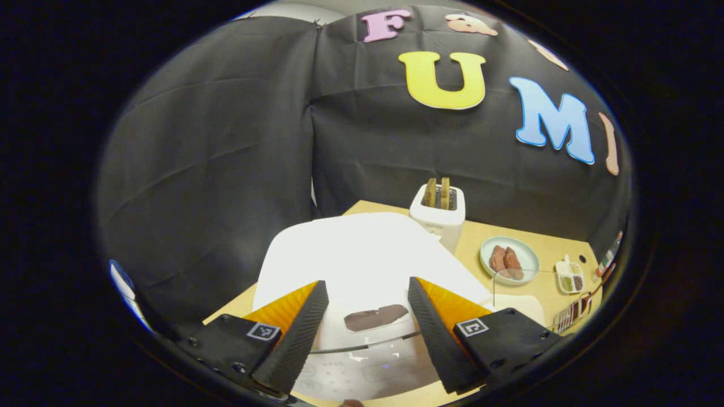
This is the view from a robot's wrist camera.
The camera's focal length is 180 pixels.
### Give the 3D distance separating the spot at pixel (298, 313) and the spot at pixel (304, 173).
Approx. 86 centimeters.

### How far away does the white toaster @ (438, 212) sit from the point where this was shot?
Approx. 39 centimeters.

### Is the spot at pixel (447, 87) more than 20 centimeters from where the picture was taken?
Yes.

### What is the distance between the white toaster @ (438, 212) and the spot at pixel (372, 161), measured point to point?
Approx. 47 centimeters.

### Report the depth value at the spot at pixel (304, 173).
Approx. 87 centimeters.

